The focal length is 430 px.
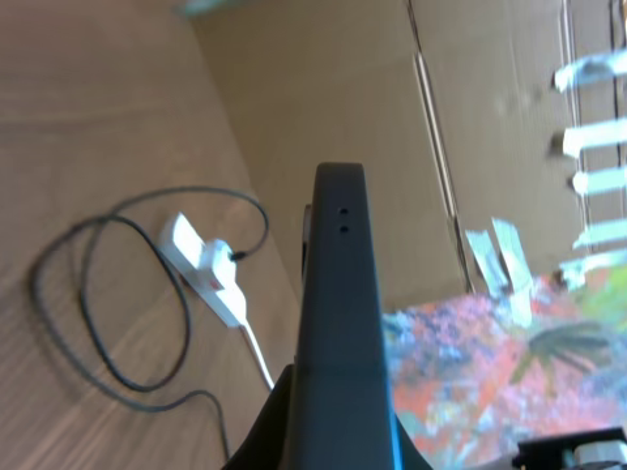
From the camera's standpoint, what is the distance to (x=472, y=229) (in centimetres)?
102.6

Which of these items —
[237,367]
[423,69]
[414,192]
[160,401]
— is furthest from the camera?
[414,192]

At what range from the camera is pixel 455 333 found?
1147 millimetres

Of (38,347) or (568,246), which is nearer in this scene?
(38,347)

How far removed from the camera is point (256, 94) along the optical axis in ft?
3.102

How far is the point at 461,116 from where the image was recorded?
93.1 cm

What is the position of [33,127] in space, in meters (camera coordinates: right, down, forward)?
(-0.252, -0.097, 0.391)

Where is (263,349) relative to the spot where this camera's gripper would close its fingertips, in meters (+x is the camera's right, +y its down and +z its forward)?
(-0.094, 0.173, 0.679)

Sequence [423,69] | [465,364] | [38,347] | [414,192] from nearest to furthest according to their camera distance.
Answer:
[38,347] → [423,69] → [414,192] → [465,364]

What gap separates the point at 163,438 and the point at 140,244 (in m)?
0.212

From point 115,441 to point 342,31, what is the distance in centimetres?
82.9

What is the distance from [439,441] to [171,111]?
1209 mm

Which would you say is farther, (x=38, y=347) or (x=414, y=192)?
(x=414, y=192)

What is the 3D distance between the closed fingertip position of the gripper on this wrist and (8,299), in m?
0.319

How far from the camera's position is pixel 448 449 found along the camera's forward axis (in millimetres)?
1307

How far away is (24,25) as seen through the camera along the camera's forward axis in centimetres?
41.5

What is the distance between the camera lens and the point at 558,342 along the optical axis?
3.739ft

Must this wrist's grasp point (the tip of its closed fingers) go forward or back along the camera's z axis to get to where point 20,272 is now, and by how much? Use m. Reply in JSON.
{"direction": "forward", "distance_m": 0.240}

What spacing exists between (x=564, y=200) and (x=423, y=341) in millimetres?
511

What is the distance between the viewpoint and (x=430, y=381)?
1.211m

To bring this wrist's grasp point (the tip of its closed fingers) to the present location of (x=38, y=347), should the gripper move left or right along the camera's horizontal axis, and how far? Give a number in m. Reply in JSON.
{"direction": "left", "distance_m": 0.213}

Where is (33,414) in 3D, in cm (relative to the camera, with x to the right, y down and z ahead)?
(-20.1, 12.9, 31.2)

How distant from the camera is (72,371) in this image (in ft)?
1.169

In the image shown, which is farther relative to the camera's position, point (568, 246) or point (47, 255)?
point (568, 246)

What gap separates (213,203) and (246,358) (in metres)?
0.269

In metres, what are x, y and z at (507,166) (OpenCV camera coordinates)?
(0.451, -0.160, 0.964)

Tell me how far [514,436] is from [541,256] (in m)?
0.610
